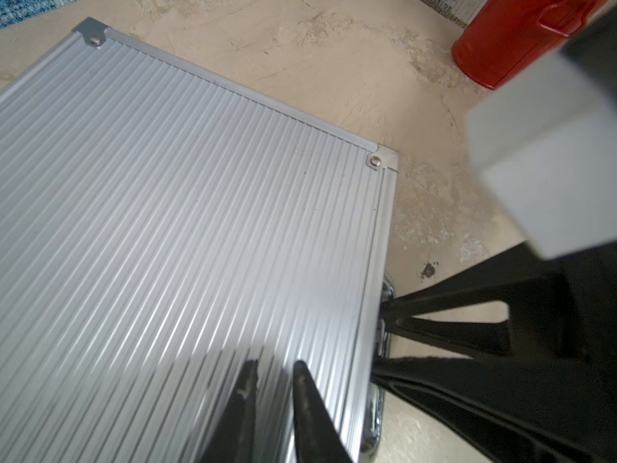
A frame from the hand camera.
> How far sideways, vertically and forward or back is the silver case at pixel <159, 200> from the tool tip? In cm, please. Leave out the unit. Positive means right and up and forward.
[-5.7, +4.2, +5.4]
